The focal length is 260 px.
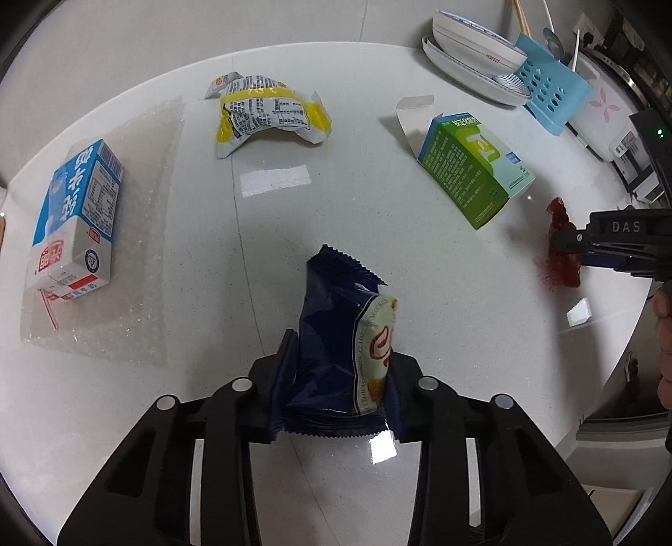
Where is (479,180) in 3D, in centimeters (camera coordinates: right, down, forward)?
(9.3, -6.1, 13.8)

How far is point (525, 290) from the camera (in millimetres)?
155

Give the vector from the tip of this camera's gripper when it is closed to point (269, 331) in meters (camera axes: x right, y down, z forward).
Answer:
(-0.033, -0.006, 0.000)

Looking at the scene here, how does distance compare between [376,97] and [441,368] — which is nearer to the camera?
[441,368]

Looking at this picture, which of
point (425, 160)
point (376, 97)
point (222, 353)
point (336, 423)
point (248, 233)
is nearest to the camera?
point (336, 423)

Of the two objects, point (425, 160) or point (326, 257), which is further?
point (425, 160)

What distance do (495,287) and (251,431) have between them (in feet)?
0.55

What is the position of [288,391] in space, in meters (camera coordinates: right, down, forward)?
(-0.016, 0.042, 0.086)

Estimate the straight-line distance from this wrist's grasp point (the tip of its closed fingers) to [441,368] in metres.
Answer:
0.06

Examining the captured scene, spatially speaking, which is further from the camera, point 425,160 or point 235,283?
point 425,160

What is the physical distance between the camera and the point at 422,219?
0.16m

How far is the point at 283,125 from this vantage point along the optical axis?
0.508 ft

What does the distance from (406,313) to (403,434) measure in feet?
0.27

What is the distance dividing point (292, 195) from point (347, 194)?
3.7 centimetres

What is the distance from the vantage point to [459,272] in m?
0.15

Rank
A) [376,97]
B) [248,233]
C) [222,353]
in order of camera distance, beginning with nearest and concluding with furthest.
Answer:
[222,353], [248,233], [376,97]

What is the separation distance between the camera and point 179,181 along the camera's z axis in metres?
0.16

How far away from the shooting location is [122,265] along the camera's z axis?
0.13 meters

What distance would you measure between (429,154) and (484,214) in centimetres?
5.9

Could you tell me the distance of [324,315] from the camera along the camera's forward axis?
9.7 cm

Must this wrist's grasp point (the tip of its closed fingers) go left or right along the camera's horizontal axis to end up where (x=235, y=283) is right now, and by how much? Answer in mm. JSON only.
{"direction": "left", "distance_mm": 54}

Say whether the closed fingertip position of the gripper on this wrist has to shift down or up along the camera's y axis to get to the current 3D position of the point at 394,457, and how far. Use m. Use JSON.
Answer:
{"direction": "down", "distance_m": 0.063}

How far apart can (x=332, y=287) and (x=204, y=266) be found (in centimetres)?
8.6

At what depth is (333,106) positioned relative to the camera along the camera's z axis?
201 mm

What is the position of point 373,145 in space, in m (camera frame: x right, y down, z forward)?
(0.032, -0.103, 0.185)

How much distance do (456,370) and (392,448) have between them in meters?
0.06

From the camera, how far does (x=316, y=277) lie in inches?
4.12
